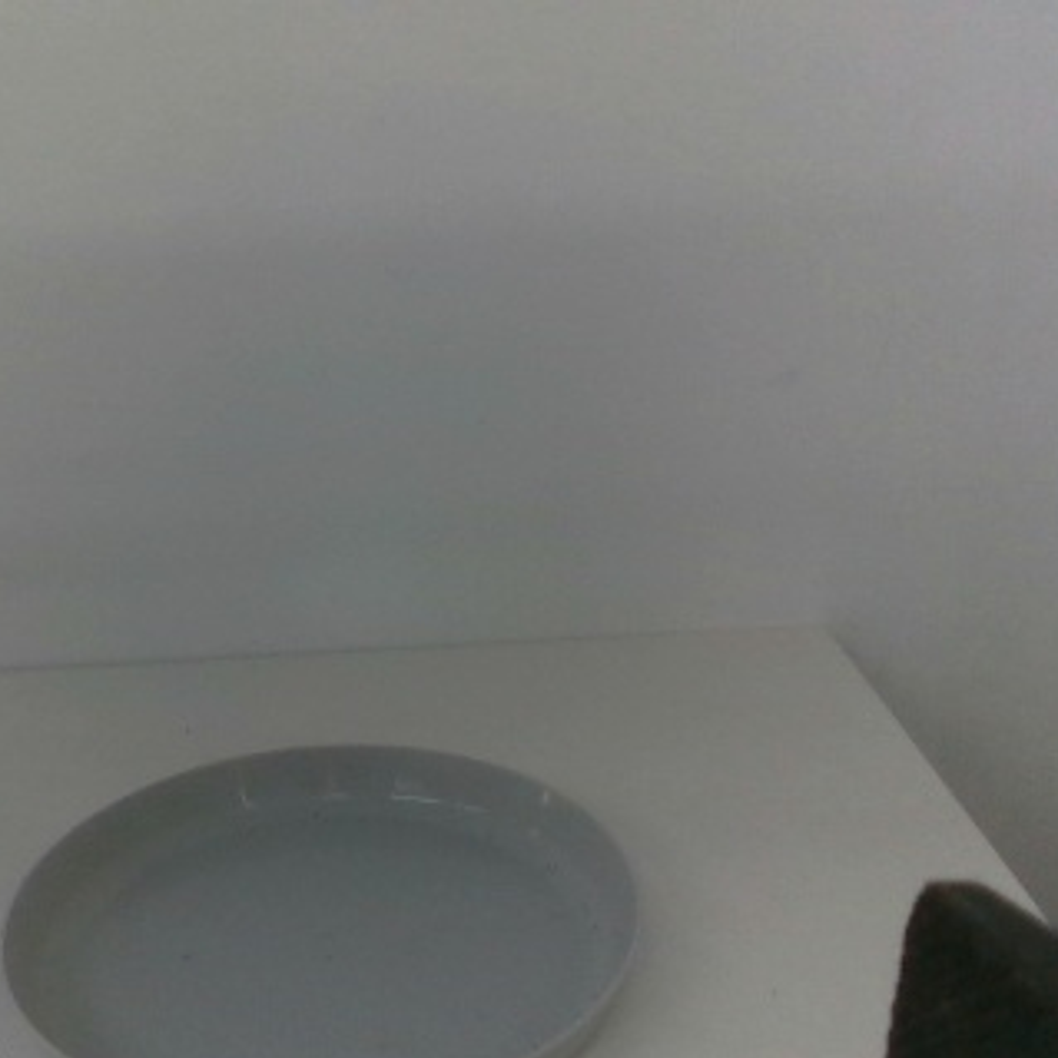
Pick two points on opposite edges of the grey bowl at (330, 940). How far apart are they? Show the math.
Real size ~ 18.0 cm
Opposite edges: (4, 950), (635, 950)
Size in the image = 635 - 4 = 631 px
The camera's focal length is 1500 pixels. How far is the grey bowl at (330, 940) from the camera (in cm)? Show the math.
Depth = focal length * real size / size in the image = 1500 * 18.0 / 631 = 42.8 cm
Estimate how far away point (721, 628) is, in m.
0.670
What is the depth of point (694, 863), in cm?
49.5
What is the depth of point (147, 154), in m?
0.588
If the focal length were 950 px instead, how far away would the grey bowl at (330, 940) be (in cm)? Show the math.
Depth = focal length * real size / size in the image = 950 * 18.0 / 631 = 27.1 cm
